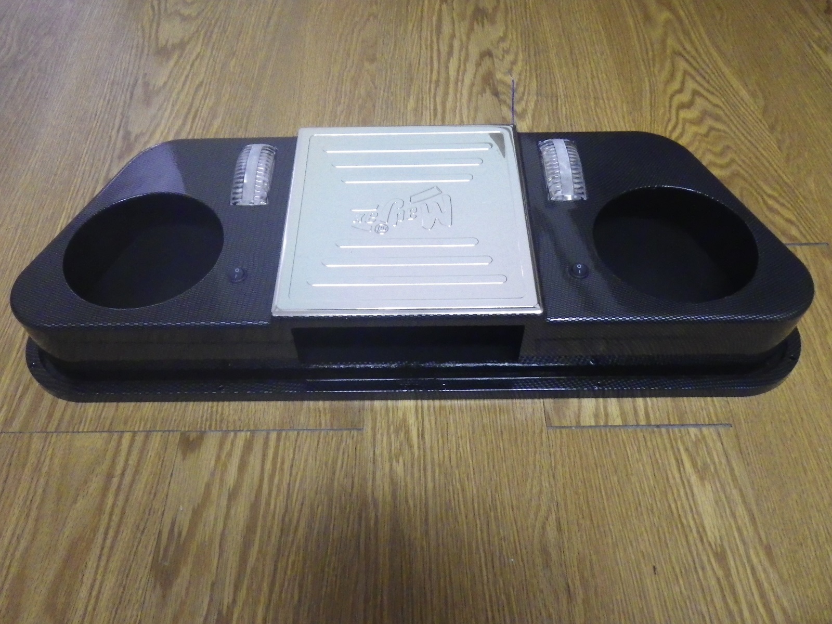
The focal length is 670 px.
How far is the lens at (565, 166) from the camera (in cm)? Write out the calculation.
Endpoints: (556, 138), (568, 201)
True size ≈ 6.0 cm
Size in pixels = √((568 - 556)² + (201 - 138)²) = 64 px
Distance from the camera = focal length · true size / size in pixels = 670 · 6.0 / 64 = 62.8 cm
